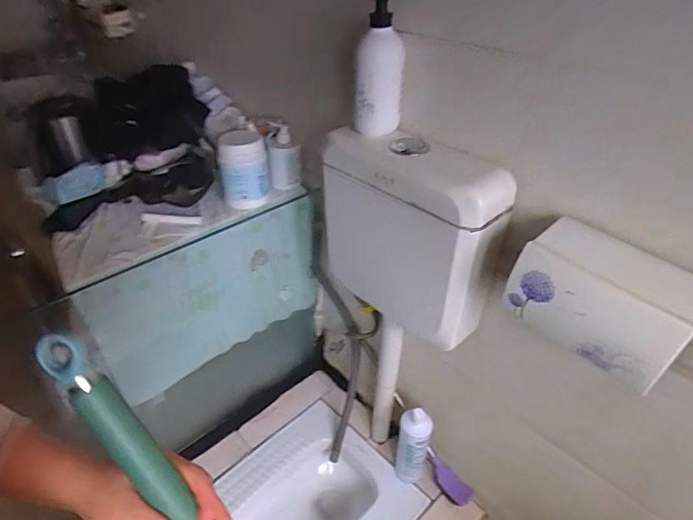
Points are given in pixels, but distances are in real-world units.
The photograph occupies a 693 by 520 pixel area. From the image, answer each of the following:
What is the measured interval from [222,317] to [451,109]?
70.9cm

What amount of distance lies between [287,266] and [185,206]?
321mm

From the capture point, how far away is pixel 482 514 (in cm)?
115.7

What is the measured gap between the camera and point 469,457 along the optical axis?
45.97 inches

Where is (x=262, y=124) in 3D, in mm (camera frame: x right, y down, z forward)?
(-207, -330, 1100)

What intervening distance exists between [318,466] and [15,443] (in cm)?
105.1

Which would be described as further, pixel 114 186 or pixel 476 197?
pixel 114 186

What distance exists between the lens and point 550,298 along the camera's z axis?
24.53 inches

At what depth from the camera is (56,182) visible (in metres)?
1.03

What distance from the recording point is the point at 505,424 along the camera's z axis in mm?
1038

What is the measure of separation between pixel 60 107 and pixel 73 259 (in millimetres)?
450

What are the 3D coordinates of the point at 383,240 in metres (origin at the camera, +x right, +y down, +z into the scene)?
(0.075, -0.042, 0.969)

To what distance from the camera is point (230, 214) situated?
3.382 feet

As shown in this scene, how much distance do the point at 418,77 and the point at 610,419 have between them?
0.68m

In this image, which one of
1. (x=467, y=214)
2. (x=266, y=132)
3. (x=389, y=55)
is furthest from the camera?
(x=266, y=132)

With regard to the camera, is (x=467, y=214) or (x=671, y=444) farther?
(x=671, y=444)

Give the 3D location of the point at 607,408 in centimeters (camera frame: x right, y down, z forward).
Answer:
(45.3, 26.0, 83.0)

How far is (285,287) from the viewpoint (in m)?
1.26

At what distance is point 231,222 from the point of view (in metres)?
1.01

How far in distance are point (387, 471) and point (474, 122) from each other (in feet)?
3.18

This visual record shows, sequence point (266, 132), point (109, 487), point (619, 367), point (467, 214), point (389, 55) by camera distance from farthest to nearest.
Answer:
point (266, 132)
point (389, 55)
point (467, 214)
point (619, 367)
point (109, 487)

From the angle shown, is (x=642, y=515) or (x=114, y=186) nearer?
(x=642, y=515)

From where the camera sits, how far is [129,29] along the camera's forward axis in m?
1.43
